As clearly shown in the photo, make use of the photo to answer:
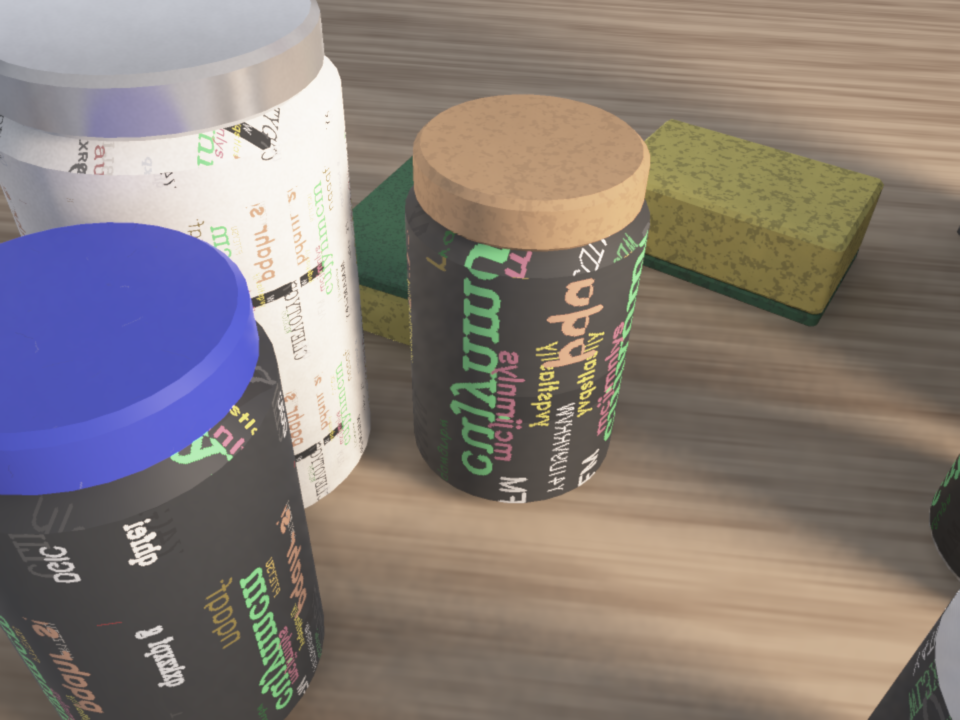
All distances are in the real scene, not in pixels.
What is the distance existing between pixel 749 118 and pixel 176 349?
1.445 feet

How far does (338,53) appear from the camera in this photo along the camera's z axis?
0.566 m

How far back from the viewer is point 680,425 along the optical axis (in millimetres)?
313

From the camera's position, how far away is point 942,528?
0.266 metres

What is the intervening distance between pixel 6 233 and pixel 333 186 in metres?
0.256

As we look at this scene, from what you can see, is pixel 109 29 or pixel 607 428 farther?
pixel 607 428

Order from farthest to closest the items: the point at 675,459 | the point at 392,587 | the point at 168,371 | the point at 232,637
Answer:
1. the point at 675,459
2. the point at 392,587
3. the point at 232,637
4. the point at 168,371

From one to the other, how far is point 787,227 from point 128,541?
0.280 metres

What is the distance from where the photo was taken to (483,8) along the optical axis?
25.07 inches

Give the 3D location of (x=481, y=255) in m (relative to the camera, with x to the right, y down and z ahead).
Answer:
(0.000, -0.027, 0.218)

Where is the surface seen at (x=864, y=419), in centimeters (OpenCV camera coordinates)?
(14.5, 2.2, 31.7)

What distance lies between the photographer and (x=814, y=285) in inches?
13.59

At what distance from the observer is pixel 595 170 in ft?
0.715

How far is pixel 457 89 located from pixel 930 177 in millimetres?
277

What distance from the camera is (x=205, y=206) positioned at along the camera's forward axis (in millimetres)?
192

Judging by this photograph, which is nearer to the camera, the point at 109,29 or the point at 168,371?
the point at 168,371

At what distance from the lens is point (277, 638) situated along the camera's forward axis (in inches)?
7.90
